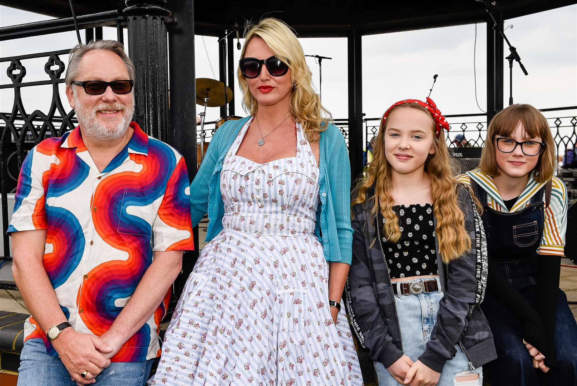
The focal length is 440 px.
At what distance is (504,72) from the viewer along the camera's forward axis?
7.31 m

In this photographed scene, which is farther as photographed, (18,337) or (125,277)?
(18,337)

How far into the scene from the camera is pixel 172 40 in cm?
186

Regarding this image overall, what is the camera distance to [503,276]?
1689 millimetres

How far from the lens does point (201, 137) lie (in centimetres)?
685

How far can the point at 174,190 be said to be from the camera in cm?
155

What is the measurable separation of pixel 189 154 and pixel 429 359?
1238mm

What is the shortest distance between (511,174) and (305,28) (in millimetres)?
7023

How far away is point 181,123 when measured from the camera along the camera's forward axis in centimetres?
188

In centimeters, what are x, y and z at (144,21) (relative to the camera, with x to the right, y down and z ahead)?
(-58, -69, 176)

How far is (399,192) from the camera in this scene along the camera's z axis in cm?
176

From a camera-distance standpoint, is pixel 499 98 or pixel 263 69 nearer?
pixel 263 69

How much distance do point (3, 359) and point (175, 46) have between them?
4.99 feet

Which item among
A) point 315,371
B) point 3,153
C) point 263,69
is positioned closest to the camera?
point 315,371

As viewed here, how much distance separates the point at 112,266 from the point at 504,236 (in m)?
1.51

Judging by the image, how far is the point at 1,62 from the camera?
84.9 inches

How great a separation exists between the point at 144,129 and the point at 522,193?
1.60m

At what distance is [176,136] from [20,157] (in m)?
0.86

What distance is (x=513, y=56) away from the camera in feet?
18.2

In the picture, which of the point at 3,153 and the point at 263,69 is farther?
the point at 3,153

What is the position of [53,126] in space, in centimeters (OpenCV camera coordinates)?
(-111, -31, 206)

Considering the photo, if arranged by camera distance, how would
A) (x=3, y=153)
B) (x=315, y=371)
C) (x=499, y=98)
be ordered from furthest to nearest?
(x=499, y=98)
(x=3, y=153)
(x=315, y=371)

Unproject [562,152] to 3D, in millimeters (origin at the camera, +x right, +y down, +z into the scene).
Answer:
(4362, -638, 6934)
